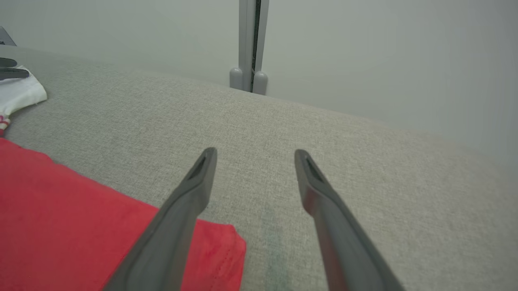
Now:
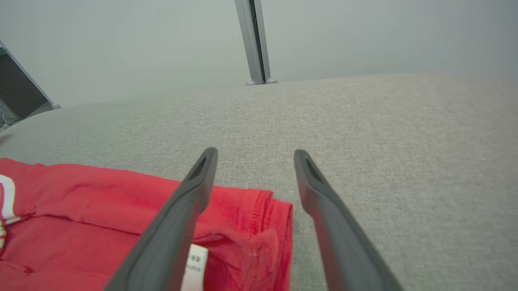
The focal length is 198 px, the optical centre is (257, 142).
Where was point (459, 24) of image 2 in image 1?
[477, 78]
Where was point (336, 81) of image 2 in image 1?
[331, 123]
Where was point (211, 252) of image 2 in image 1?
out of view
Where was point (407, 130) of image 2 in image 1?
[397, 251]
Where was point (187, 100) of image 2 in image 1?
[135, 92]
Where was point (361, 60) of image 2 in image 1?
[363, 82]
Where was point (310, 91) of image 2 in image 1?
[295, 132]
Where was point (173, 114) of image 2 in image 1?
[104, 115]
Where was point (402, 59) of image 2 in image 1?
[405, 94]
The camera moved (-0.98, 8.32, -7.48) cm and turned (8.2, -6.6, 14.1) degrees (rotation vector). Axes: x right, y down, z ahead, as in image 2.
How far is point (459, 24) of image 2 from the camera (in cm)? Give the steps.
Match in image 1: (477, 78)
Lens distortion: too large to triangulate
Depth ≈ 43.9 cm
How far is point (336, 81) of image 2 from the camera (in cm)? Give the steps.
Match in image 1: (331, 123)
Lens distortion: small
Corrected for the turn = (331, 123) rotated by (-8.2, 6.6, -14.1) degrees = (353, 130)
Parallax in y = 130 - 81 = 49 px
Pixels from centre = 130 - 142 = -12 px
Depth = (focal length * move down - pixels from centre * move ahead) / parallax = (198 * 8.32 - (-12) * (-7.48)) / 49 = (1647.36 - 89.76) / 49 = 1557.6 / 49 = 31.8 cm
